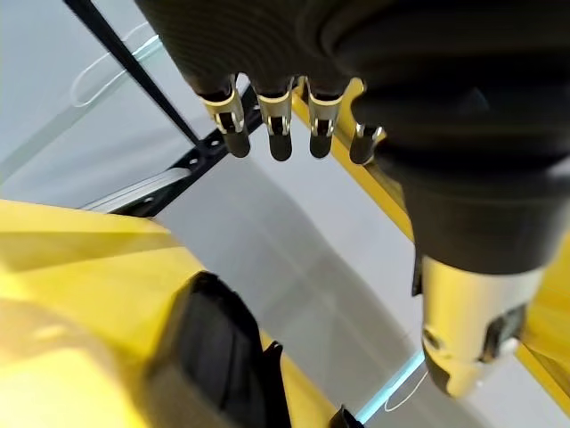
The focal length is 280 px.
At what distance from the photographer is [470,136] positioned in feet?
0.225

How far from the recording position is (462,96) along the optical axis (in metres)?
0.063

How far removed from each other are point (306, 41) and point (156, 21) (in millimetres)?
43

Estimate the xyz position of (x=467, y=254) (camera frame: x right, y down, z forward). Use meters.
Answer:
(0.056, 0.008, 0.089)

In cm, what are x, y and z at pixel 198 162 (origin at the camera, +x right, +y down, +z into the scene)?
(-17.8, -12.9, 53.2)

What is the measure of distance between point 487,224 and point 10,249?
0.962 ft

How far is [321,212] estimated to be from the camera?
81.1 cm

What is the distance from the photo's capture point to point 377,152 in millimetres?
84

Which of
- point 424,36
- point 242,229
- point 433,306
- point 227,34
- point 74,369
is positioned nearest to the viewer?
point 424,36

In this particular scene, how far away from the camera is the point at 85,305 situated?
0.223 metres

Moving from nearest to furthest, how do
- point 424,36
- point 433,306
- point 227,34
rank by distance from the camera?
point 424,36, point 227,34, point 433,306

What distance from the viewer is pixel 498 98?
0.059 meters

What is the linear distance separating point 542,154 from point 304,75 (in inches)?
2.57

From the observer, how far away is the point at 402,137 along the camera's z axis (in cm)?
7.3

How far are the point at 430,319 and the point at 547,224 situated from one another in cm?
6.8

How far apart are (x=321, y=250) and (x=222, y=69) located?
740 mm

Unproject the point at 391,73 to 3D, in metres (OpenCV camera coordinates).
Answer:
(0.023, -0.036, 0.064)

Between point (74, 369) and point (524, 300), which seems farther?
point (74, 369)

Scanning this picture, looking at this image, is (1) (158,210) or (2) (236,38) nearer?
(2) (236,38)

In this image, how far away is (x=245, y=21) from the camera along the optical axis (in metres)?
0.071

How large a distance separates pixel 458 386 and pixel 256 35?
0.182m

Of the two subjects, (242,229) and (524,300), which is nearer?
(524,300)

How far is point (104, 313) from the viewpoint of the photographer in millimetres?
232
